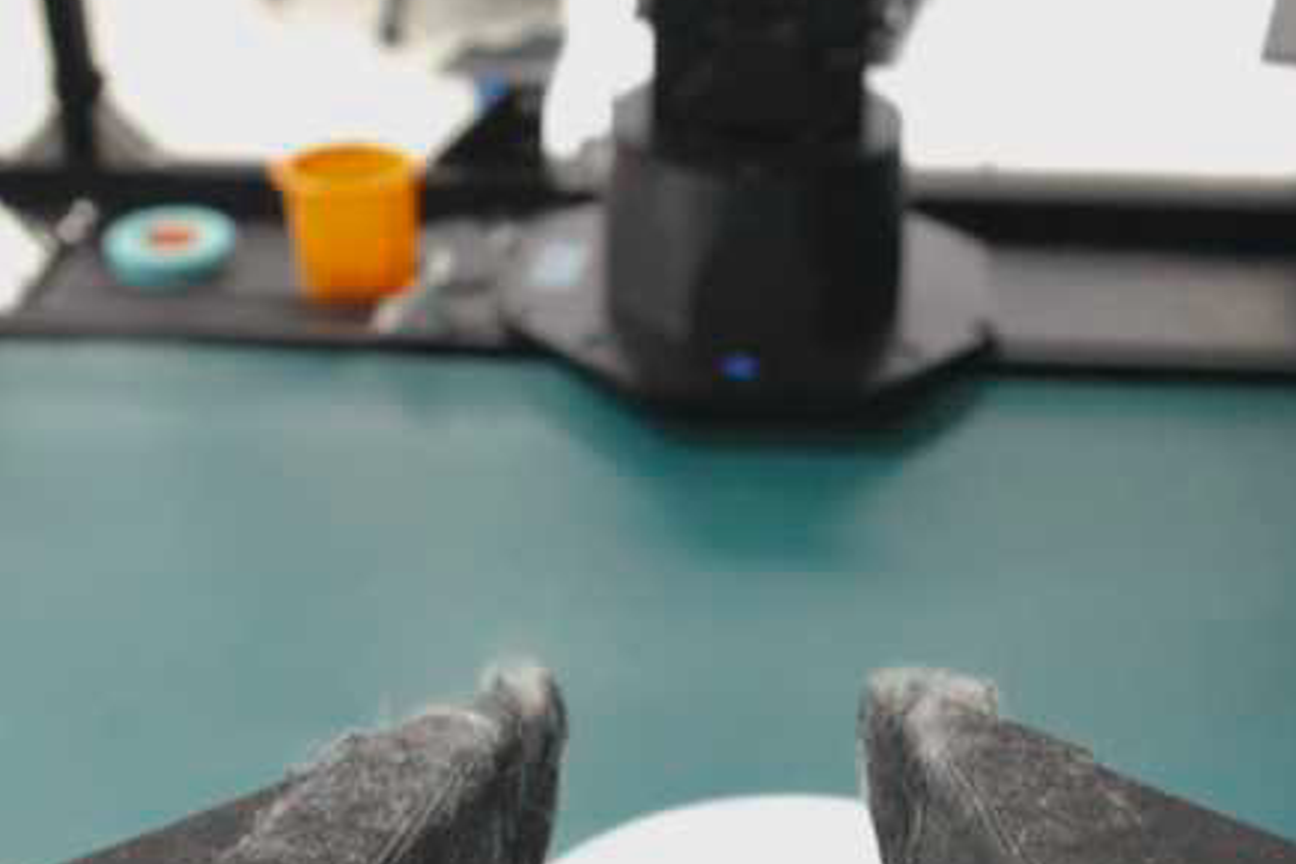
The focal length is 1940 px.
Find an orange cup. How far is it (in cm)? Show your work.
Location: (347, 189)
Edge pixels: (290, 226), (415, 217)
Apparent size = sqrt((415 - 290)**2 + (226 - 217)**2) = 125 px
Real size ~ 5.1 cm
Depth = focal length * real size / apparent size = 1940 * 5.1 / 125 = 79.2 cm
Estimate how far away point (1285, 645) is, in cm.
64.6
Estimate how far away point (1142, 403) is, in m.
0.784
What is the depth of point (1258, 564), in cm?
68.6
